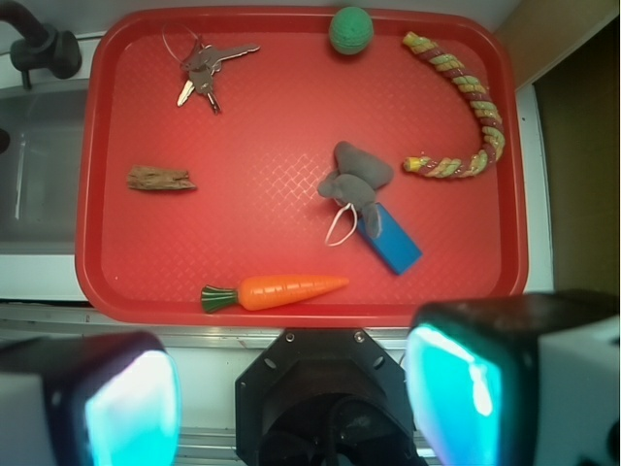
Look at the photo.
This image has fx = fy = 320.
Could you estimate how far the spot at <273, 209> is from the camera in cm? A rough figure will do. Tell me briefly. 29 cm.
How long would a straight line from the spot at <65, 192> to the spot at <64, 114> be in cm? A rough figure will do. Tell me briefly. Approximately 8 cm.
Tell me the distance from the camera to the spot at <445, 77>. Measure in cm. A rough figure will do. Answer in a sentence. It's roughly 31 cm from the lens.
Say the depth of the spot at <64, 114>. Measure in cm. A rough figure will do. Answer in a sentence. I'd say 31 cm.
How far away does the spot at <524, 133> sit from the point where this was shot in cm? A rough figure will do. Answer in a sentence. The depth is 31 cm.
What is the depth value of the spot at <19, 162> in cm? A rough figure will do. Tell me briefly. Looks like 31 cm.
What depth does the camera see the spot at <136, 48> at in cm? A rough figure will do. Answer in a sentence. I'd say 31 cm.
How far is it from the spot at <445, 77> over to the spot at <524, 133> in cm? A rough figure will do. Tell me briefly. Close to 10 cm.
